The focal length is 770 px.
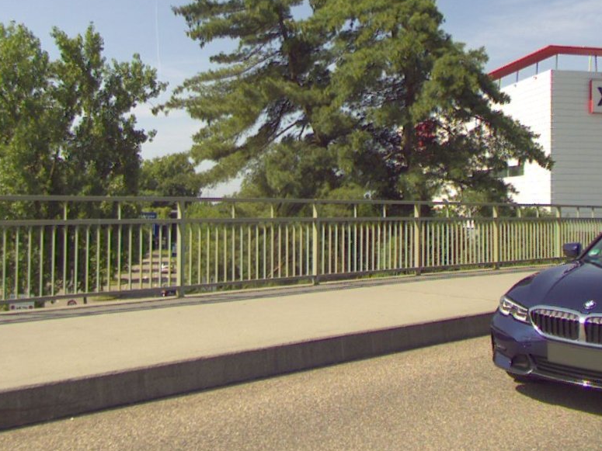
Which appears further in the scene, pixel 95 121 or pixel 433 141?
pixel 95 121

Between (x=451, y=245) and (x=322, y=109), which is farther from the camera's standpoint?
(x=322, y=109)

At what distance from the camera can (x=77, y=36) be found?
43757 mm

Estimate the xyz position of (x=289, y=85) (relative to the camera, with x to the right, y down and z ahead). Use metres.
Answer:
(-0.38, -4.16, 23.70)

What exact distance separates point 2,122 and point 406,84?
26.3 metres

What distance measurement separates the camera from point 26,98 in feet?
147

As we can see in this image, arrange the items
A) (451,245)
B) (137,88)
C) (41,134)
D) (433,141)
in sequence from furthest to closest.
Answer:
(137,88) > (41,134) > (433,141) > (451,245)

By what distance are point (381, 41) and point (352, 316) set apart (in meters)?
14.7

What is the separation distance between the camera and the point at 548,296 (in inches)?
239

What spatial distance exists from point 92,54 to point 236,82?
2202 centimetres

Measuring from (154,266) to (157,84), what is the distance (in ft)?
132

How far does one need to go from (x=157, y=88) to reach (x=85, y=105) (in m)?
4.62

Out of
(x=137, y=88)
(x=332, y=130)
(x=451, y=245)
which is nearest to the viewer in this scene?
(x=451, y=245)

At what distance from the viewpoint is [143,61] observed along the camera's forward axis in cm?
4741

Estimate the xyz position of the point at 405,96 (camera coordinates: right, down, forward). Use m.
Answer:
(3.10, -3.70, 23.25)

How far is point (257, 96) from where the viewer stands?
22999mm

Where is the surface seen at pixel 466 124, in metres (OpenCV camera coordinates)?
(4.52, -2.68, 21.71)

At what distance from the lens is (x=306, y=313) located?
8.25 metres

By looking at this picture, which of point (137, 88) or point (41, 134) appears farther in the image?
point (137, 88)

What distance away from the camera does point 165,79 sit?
159ft

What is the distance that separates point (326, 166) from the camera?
22.4 metres

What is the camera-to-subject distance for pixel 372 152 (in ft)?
76.9

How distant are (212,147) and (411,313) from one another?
59.6ft
